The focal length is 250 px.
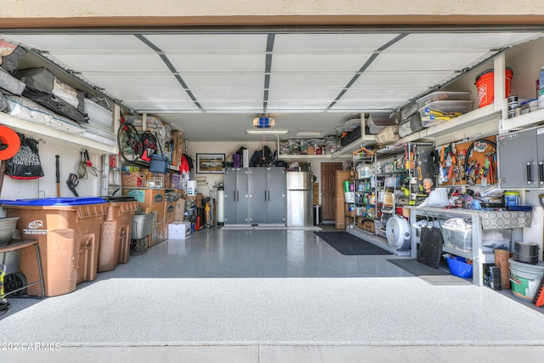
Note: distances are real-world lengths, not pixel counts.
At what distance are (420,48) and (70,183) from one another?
507 cm

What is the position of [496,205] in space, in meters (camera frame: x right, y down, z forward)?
(2.82, 0.30, 3.19)

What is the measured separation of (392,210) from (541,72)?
315 cm

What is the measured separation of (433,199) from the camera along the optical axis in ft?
13.0

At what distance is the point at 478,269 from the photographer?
10.00ft

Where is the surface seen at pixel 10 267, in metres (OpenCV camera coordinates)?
(-2.95, 0.97, 2.87)

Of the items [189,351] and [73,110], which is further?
[73,110]

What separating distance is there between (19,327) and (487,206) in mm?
4995

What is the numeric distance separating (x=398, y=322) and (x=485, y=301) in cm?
119

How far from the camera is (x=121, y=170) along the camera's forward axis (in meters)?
5.13

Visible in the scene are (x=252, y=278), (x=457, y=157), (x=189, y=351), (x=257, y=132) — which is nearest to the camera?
(x=189, y=351)

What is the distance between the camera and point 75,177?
401cm

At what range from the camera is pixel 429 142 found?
184 inches

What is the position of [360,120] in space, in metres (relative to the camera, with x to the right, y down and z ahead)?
(2.09, -1.44, 5.99)

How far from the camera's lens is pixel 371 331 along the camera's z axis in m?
2.02

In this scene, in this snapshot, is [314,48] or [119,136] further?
[119,136]

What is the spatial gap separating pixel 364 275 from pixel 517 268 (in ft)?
5.12

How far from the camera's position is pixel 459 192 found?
3.98 m

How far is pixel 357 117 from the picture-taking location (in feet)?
20.0

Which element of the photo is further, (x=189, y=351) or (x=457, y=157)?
(x=457, y=157)

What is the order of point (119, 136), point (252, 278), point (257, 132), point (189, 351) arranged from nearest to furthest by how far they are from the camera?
point (189, 351) → point (252, 278) → point (119, 136) → point (257, 132)

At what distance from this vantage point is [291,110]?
5.00 m

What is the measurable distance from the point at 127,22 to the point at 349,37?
1.98m
